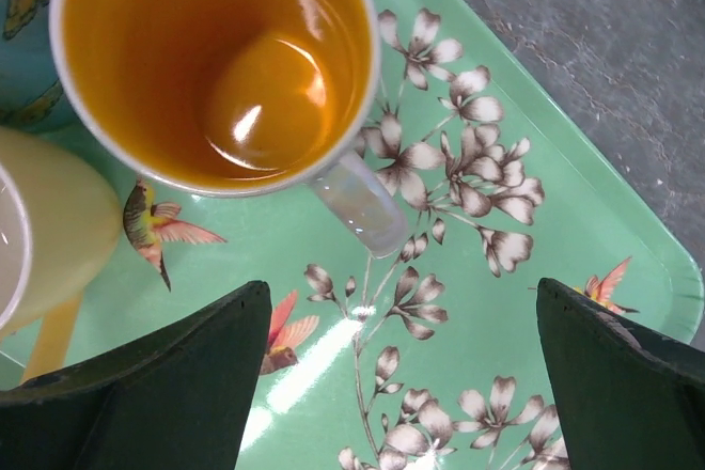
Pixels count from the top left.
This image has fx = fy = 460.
The light blue cup at (4,90): how far in front of the fingers, along the direction the hand points? Answer in a sentence.

The gripper's remaining advance to be level with the light blue cup at (4,90) is 2.6 in.

Sideways distance, fingertips to the light blue cup at (4,90)? Answer in a sentence.

Relative to the jaws, the side-to-side position of the light blue cup at (4,90) is 5.7 in left.

